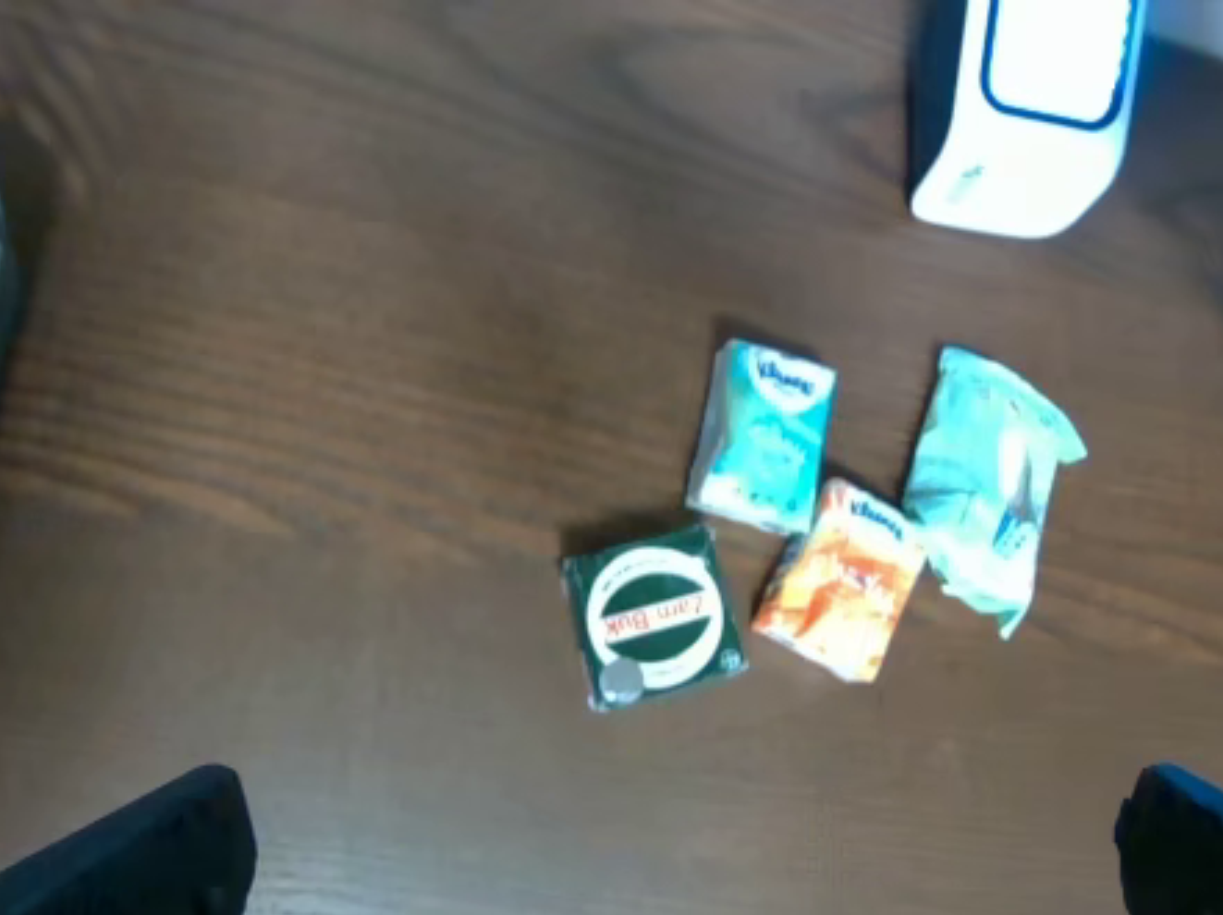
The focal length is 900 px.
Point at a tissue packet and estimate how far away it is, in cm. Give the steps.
Position in the image: (999, 439)
Edges: (914, 467), (1044, 516)
Apparent size = sqrt((1044 - 914)**2 + (516 - 467)**2) = 139 px
Real size ~ 6.0 cm
Depth = focal length * real size / apparent size = 900 * 6.0 / 139 = 38.8 cm
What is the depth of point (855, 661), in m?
0.375
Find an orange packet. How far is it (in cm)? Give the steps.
Position in the image: (847, 572)
Edges: (809, 658), (887, 502)
Apparent size = sqrt((887 - 809)**2 + (658 - 502)**2) = 174 px
Real size ~ 7.5 cm
Depth = focal length * real size / apparent size = 900 * 7.5 / 174 = 38.8 cm
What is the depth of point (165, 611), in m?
0.345
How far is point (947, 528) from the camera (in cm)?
38.2
